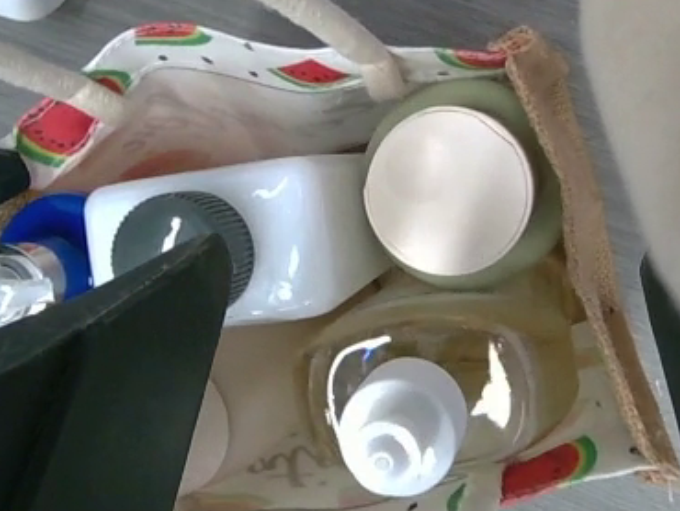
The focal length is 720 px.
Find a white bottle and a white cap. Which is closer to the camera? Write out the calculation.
White bottle: pixel (289, 215), depth ≈ 20.3 cm
White cap: pixel (403, 423), depth ≈ 17.4 cm
Comparison: 17.4 < 20.3
Answer: white cap
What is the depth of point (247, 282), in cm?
19.8
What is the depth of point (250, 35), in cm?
37.1
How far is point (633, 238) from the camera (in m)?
0.34
